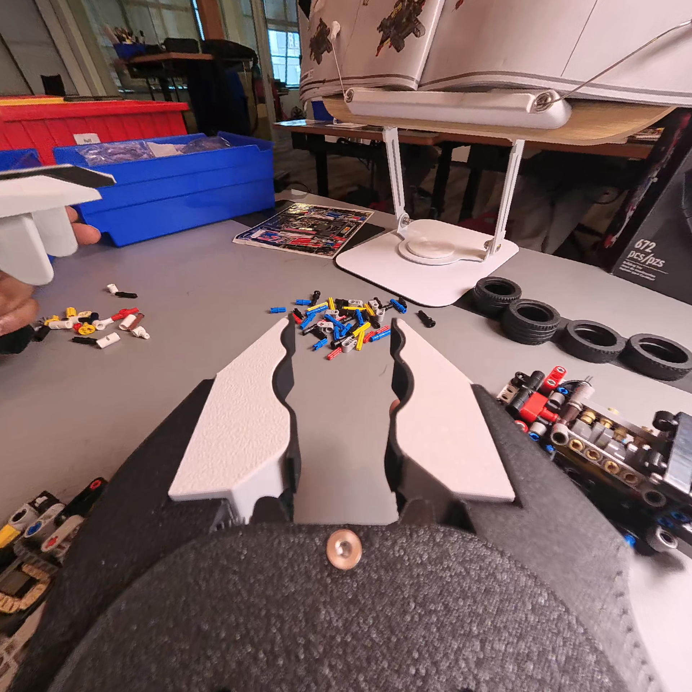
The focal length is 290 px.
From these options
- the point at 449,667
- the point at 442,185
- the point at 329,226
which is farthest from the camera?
the point at 442,185

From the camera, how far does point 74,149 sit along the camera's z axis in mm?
469

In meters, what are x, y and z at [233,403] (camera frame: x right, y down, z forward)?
(-0.033, 0.017, 0.084)

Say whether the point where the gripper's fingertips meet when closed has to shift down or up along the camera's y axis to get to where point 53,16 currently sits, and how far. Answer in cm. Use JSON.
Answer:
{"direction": "up", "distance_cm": 565.1}

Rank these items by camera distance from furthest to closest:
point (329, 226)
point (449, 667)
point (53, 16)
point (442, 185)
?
point (53, 16), point (442, 185), point (329, 226), point (449, 667)

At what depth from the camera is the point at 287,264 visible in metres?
0.382

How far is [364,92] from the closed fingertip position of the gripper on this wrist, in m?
0.276

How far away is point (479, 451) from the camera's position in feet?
0.232

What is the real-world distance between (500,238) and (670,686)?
0.354 meters

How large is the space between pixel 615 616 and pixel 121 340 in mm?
341

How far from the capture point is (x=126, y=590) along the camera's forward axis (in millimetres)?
46

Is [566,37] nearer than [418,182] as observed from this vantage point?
Yes

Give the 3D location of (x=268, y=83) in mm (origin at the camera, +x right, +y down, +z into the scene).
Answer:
(-1286, -4340, 4806)

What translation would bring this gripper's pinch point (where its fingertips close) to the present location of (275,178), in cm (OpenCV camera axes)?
(-14.8, -33.7, 45.8)

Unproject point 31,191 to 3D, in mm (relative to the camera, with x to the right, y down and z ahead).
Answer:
(-179, -88, 165)

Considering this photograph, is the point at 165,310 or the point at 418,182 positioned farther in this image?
the point at 418,182

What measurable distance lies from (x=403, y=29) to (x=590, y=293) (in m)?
0.319

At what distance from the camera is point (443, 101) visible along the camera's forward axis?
244 mm

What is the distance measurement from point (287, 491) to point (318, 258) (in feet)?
0.993

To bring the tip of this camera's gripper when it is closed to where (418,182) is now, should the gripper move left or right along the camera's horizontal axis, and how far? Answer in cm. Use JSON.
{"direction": "right", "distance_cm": 47.3}

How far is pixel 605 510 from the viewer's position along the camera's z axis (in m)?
0.151

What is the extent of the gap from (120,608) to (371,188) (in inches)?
84.07

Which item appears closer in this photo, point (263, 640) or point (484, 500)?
point (263, 640)

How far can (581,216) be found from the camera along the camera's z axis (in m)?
1.487

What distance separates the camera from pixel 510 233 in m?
1.599

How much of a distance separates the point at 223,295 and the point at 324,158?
93.57 inches

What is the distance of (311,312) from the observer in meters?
0.293
